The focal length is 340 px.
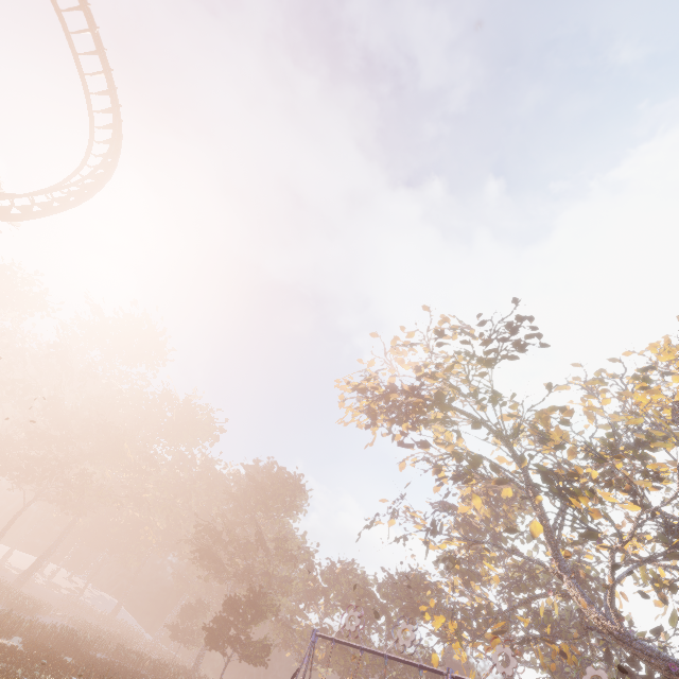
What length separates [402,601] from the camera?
44.7m

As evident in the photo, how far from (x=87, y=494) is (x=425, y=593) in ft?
157

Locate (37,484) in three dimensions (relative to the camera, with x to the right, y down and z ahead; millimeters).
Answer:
(-39091, 18755, 43969)

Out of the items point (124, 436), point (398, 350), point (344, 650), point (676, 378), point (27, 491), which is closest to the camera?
point (398, 350)

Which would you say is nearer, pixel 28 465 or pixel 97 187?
pixel 97 187

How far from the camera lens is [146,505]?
5888 cm

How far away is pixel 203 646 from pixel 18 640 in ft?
98.9

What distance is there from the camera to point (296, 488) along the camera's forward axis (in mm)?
54656

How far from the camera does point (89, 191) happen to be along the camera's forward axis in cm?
1845

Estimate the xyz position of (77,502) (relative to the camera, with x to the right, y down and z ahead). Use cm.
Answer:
(-4006, 2494, 5200)

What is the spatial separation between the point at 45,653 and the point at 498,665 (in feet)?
91.5

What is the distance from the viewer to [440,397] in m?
23.2

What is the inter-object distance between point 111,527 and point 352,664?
5682 centimetres

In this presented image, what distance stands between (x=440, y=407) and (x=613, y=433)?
437 inches

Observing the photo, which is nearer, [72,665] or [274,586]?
[72,665]

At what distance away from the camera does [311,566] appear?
5053 cm

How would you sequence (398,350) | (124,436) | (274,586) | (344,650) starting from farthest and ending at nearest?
(124,436), (274,586), (344,650), (398,350)

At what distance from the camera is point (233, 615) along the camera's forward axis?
3328 centimetres

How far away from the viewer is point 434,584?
132 ft

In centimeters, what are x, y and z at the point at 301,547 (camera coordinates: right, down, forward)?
(-579, 3203, 5216)

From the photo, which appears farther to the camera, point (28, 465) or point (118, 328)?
point (118, 328)

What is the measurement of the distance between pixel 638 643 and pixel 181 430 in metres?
65.0

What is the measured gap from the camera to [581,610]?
65.3ft
